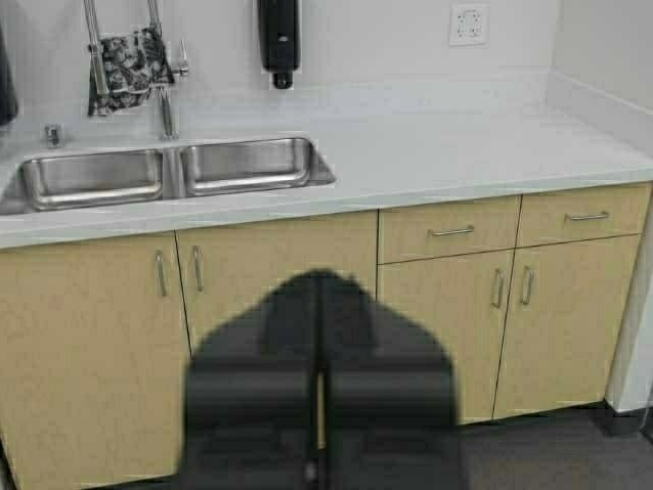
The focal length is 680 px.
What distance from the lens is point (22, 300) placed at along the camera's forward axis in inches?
54.16

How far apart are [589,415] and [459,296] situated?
0.673 meters

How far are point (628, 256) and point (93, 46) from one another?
133.9 centimetres

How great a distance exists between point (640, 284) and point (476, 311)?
0.421 meters

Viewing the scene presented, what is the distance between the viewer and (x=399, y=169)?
1548mm

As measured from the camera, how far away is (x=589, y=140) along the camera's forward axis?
169.8cm

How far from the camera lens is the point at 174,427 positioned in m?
1.601

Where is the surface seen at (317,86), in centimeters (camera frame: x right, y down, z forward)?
(-2.4, -43.3, 186.0)

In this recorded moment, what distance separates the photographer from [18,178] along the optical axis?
1602 mm

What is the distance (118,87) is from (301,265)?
1.904ft

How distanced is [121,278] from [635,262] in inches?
47.80

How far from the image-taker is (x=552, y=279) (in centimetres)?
163.5

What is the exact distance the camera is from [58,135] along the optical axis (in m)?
1.716

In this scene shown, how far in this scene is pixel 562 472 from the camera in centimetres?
175.0

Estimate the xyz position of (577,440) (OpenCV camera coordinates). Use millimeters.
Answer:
(695, 541, 1854)

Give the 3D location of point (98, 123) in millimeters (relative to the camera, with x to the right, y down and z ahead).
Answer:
(-596, -319, 1783)

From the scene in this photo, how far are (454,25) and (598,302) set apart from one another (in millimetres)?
836

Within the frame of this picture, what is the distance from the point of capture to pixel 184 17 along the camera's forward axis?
1713mm
